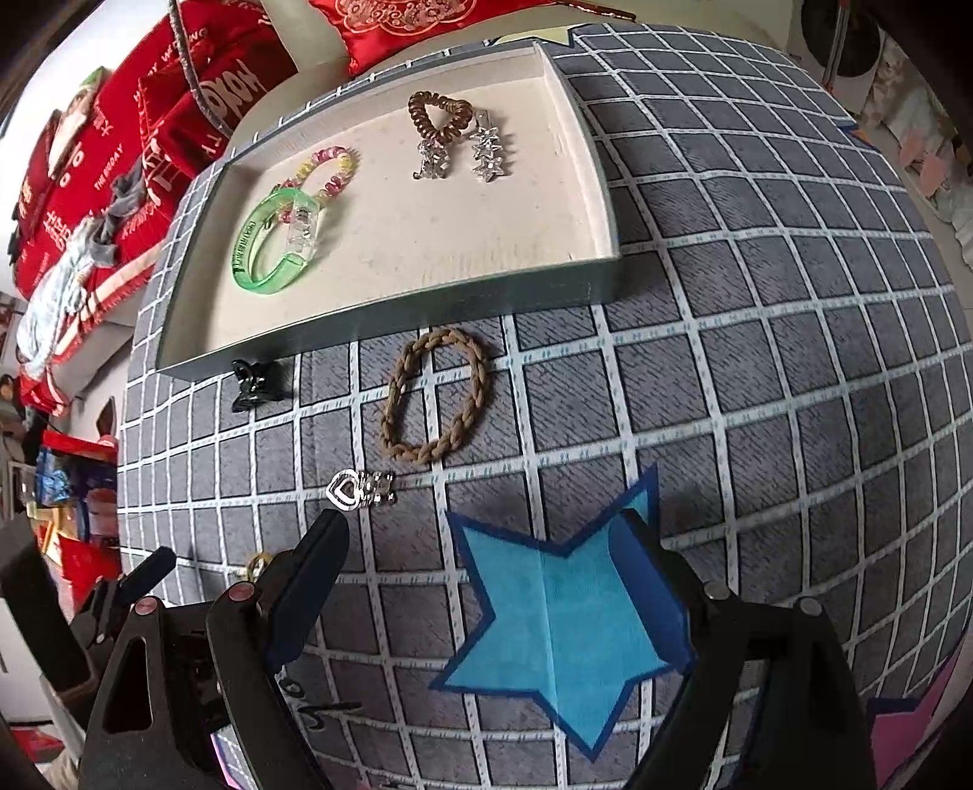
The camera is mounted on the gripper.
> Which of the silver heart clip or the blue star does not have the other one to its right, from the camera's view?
The blue star.
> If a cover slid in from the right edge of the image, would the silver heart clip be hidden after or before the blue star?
After.
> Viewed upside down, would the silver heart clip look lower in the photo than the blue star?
Yes.
